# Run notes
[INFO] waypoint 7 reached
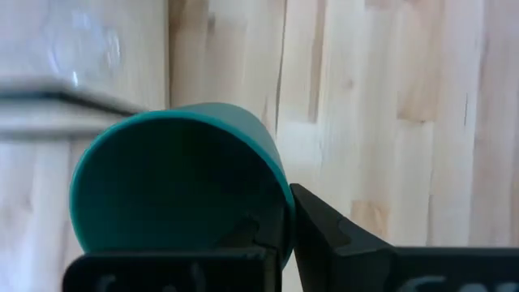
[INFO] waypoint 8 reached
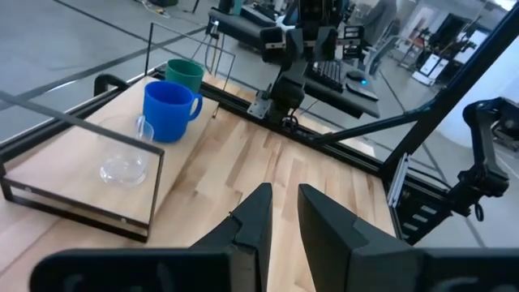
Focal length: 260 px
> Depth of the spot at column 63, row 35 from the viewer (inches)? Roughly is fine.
99
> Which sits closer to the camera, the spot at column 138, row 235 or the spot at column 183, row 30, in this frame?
spot at column 138, row 235
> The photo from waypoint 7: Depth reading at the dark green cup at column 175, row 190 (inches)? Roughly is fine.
5
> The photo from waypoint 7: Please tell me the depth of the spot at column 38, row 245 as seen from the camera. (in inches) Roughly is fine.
11
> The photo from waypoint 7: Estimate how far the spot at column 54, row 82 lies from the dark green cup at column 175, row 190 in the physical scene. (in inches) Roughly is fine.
8
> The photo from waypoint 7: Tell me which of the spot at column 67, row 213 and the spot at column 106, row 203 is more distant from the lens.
spot at column 67, row 213
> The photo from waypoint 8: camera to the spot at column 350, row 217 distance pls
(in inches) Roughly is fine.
3
